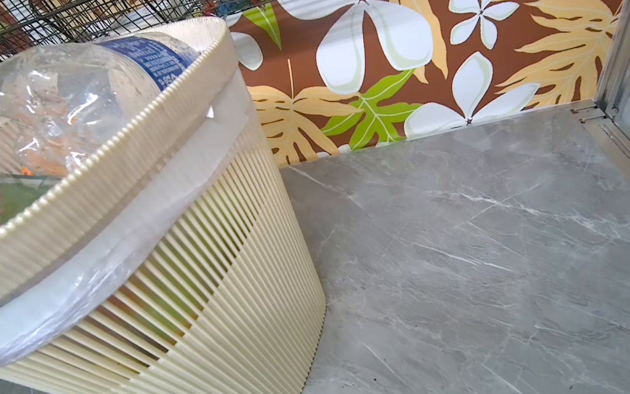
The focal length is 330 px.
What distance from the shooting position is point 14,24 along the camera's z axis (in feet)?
1.851

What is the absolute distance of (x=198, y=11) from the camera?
0.397 m

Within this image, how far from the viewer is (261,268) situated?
0.830 feet

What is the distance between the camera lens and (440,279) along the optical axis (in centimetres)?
37.9

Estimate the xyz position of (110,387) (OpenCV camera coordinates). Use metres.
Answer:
(-0.113, 0.100, 0.181)

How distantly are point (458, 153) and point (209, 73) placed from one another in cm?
44.5

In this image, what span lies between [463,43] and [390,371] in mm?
467

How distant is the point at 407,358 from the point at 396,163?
318 mm

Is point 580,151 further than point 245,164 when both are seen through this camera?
Yes

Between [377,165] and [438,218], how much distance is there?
0.161 metres

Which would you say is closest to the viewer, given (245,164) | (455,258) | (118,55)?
(118,55)

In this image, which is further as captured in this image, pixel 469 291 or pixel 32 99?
pixel 469 291

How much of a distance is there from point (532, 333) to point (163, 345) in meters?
0.334

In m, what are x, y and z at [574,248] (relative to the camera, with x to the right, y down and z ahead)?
(0.303, 0.056, 0.353)

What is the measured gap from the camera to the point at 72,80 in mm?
153

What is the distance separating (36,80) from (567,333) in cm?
43.1

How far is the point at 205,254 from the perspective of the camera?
199mm

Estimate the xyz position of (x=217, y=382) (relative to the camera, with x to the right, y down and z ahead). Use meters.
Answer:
(-0.068, 0.124, 0.227)

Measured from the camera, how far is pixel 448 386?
0.974 feet

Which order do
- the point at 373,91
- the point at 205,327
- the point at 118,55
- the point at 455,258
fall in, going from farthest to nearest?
the point at 373,91, the point at 455,258, the point at 205,327, the point at 118,55

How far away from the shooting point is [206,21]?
0.855 ft

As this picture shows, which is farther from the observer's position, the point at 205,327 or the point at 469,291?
the point at 469,291

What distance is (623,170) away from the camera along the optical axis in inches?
16.16
